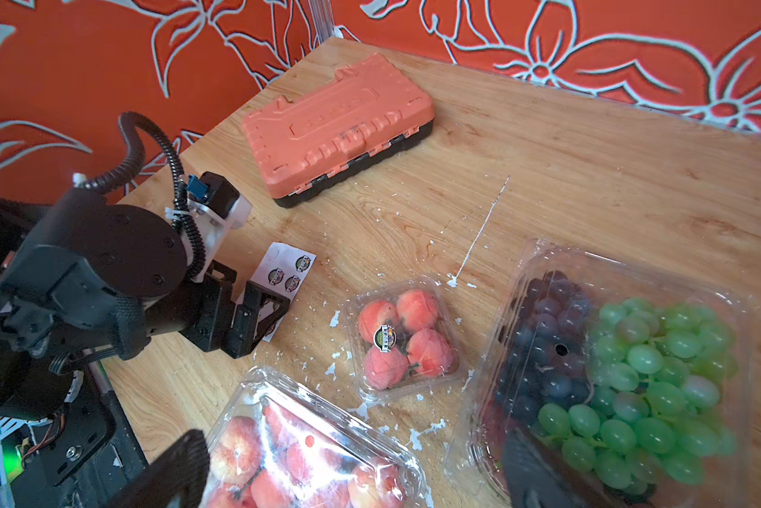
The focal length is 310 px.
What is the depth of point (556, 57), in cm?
48.8
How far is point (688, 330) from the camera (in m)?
0.221
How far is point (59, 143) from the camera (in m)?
0.516
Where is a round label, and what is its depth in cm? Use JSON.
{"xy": [386, 335], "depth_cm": 29.4}
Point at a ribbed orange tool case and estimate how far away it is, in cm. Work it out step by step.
Location: (340, 128)
Opposite edges: (256, 161), (413, 81)
Size in pixels = √((413 − 256)² + (161 − 81)²) = 176 px
Physical size ≈ 26.2 cm
Distance = focal length × physical size / size in pixels = 310 × 26.2 / 176 = 46.1 cm
